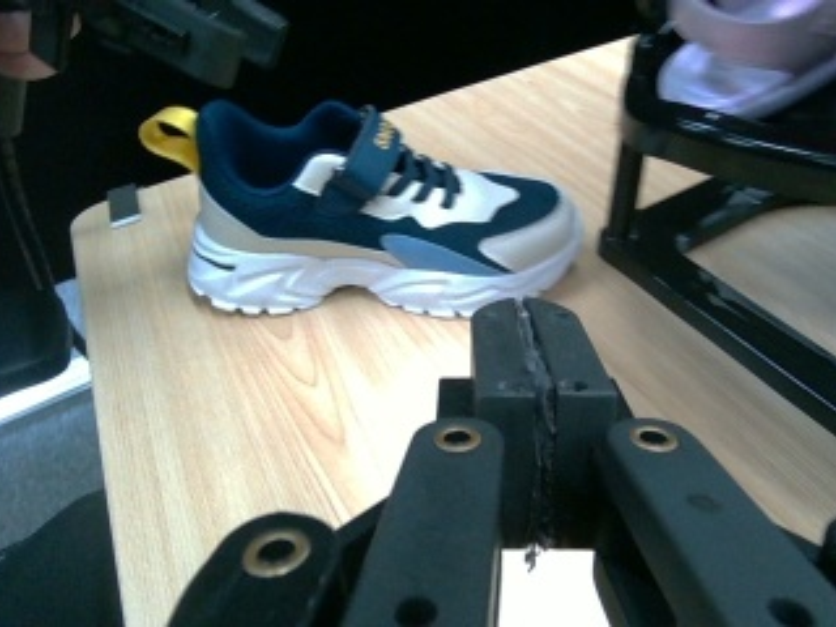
What's the depth of the yellow tag in this frame?
[1] 29.3 cm
[2] 16.1 cm
[3] 53.5 cm

1

Set the gripper width for the yellow tag: how wide is it?

2.6 cm

So how far away from us is the strap near 356,184 in this picture?
[1] 12.1 cm
[2] 57.9 cm
[3] 126.7 cm
[4] 26.5 cm

4

